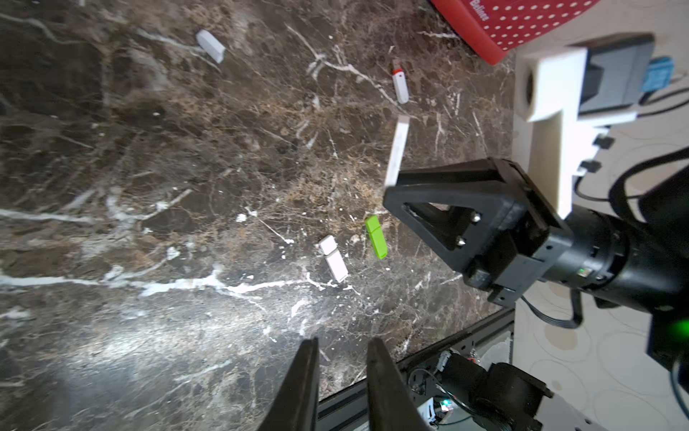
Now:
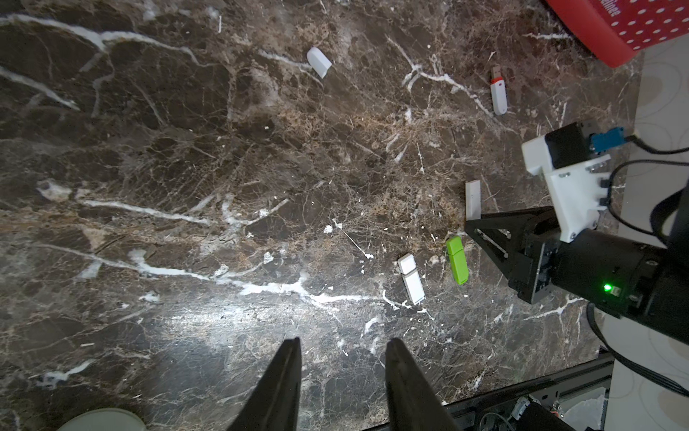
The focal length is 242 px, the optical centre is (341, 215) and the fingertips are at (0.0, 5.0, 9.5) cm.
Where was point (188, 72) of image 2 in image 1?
[42, 49]
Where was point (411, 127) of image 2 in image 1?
[320, 114]
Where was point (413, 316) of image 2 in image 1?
[339, 294]
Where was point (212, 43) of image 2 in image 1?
[73, 17]
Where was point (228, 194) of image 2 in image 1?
[114, 187]
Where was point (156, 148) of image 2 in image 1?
[5, 138]
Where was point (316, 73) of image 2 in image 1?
[211, 57]
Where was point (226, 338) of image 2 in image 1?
[129, 345]
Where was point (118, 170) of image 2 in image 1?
out of view
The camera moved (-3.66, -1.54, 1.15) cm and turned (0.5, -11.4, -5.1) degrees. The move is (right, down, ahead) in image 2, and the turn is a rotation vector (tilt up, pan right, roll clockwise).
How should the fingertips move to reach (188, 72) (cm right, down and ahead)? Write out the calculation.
Match in image 1: (42, 49)
Lens distortion: small
With the camera's turn undone = (42, 49) rotated by (-0.5, 11.4, 5.1) degrees = (154, 62)
Shift in x = 154 - 188 = -34 px
Pixels from centre = 154 - 341 = -187 px
Depth = (focal length * move right - pixels from centre * move ahead) / shift = (242 * (-3.66) - (-187) * 1.15) / (-34) = (-885.72 - (-215.05)) / (-34) = -670.67 / (-34) = 19.7 cm
Right of the camera: about -12.5 cm
Down from the camera: about -10.9 cm
Offset = (right, down, depth) - fingertips = (-12.5, -10.9, 19.7) - (0.0, 5.0, 9.5) = (-12.5, -15.9, 10.2) cm
Is that point where the fingertips would close? no
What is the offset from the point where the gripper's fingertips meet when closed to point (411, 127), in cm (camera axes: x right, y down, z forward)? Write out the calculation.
Match in image 1: (320, 114)
Lens distortion: small
With the camera's turn undone = (320, 114) rotated by (-0.5, 11.4, 5.1) degrees = (377, 117)
Shift in x = 377 - 411 = -34 px
Pixels from centre = 377 - 341 = 36 px
Depth = (focal length * move right - pixels from centre * move ahead) / shift = (242 * (-3.66) - 36 * 1.15) / (-34) = (-885.72 - 41.4) / (-34) = -927.12 / (-34) = 27.3 cm
Right of the camera: about 8.0 cm
Down from the camera: about -9.3 cm
Offset = (right, down, depth) - fingertips = (8.0, -9.3, 27.3) - (0.0, 5.0, 9.5) = (8.0, -14.3, 17.8) cm
Is that point where the fingertips would close? no
